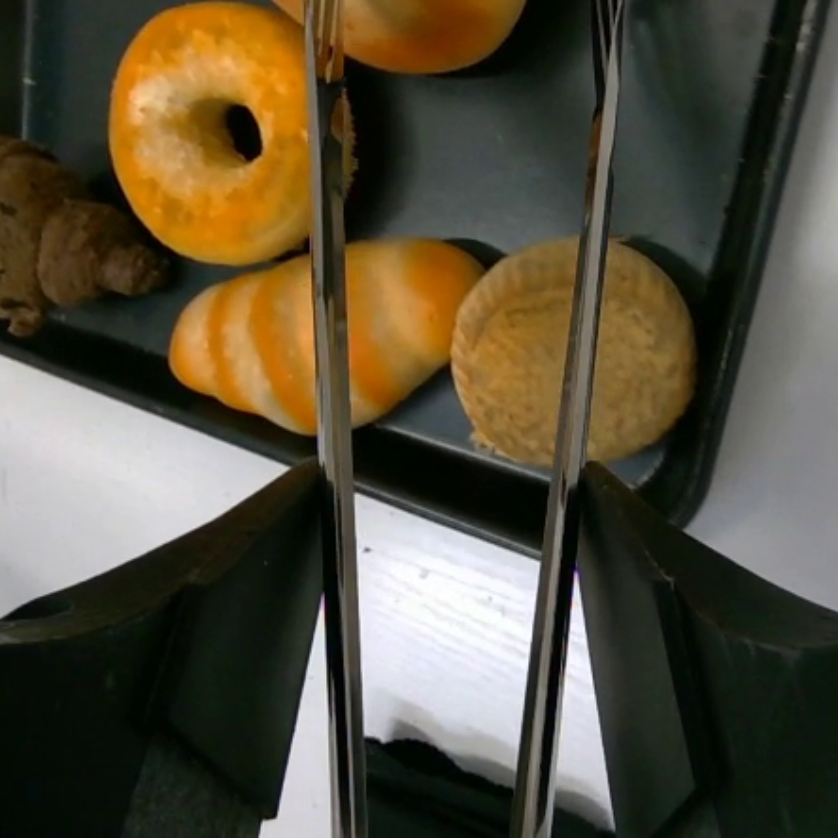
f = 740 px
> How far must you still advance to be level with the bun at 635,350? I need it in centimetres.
4.4 centimetres
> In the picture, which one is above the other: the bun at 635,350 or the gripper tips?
The bun at 635,350
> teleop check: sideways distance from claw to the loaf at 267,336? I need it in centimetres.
6.3 centimetres left
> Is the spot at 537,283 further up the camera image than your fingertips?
Yes
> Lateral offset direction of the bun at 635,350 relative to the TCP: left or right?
Right
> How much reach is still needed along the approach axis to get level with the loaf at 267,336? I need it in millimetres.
80 millimetres
